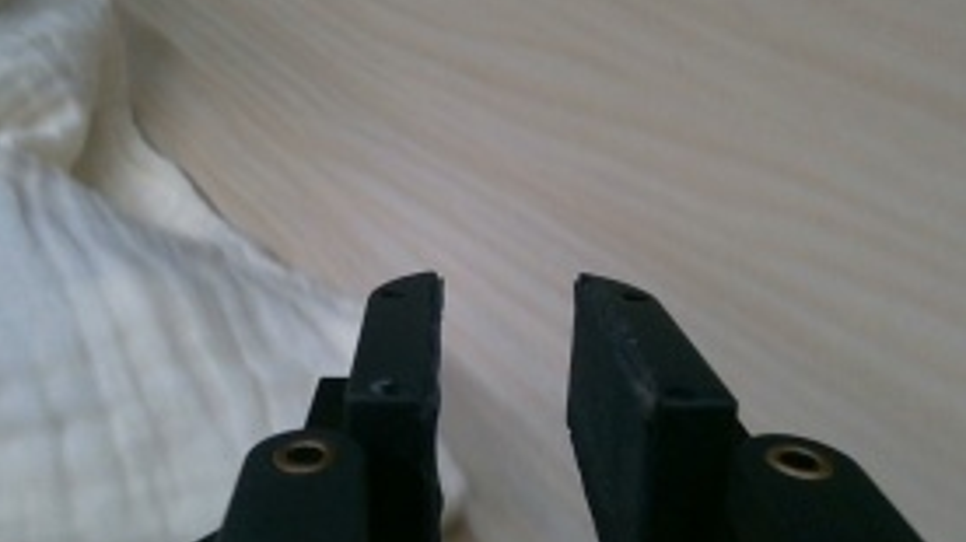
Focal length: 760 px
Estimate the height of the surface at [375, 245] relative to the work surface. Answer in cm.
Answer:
0.0 centimeters
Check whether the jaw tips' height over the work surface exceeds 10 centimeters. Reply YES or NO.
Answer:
NO
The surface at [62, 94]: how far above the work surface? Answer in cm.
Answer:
2.3 centimeters
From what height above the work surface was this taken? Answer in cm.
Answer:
14.8 centimeters
